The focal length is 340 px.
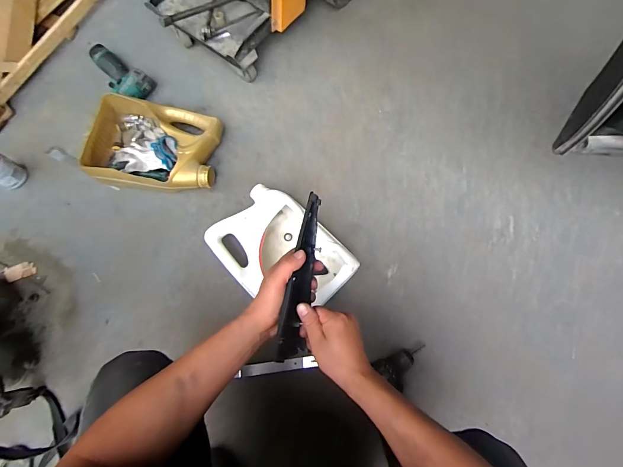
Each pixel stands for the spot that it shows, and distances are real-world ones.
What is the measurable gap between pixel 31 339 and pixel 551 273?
120.3 cm

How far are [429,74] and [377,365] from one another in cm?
78.4

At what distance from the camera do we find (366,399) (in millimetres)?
399

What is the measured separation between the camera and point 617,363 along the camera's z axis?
0.750 m

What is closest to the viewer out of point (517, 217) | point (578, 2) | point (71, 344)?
point (71, 344)

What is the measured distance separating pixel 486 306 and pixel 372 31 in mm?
820

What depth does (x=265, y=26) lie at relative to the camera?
0.873m

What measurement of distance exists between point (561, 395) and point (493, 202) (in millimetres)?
448

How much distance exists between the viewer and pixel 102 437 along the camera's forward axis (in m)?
0.354

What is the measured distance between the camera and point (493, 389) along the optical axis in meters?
0.732

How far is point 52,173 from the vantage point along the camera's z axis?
34.43 inches

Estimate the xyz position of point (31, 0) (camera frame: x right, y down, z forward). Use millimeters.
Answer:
(-757, -630, 922)

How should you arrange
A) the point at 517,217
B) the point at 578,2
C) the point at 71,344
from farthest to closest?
the point at 578,2 → the point at 517,217 → the point at 71,344

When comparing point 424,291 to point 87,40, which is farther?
point 87,40

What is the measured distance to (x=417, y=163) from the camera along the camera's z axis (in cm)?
88.3

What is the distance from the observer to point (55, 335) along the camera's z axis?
2.489 feet

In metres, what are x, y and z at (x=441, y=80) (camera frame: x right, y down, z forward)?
(0.360, -0.422, 0.944)

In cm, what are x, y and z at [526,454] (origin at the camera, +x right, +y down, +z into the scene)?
(43.8, 45.1, 69.5)

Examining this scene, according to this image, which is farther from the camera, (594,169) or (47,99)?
(47,99)

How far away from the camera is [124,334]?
2.555 feet

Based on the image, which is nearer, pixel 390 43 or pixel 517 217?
pixel 517 217

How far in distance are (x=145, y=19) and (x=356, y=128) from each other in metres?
0.798

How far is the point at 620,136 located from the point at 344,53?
73.7 cm
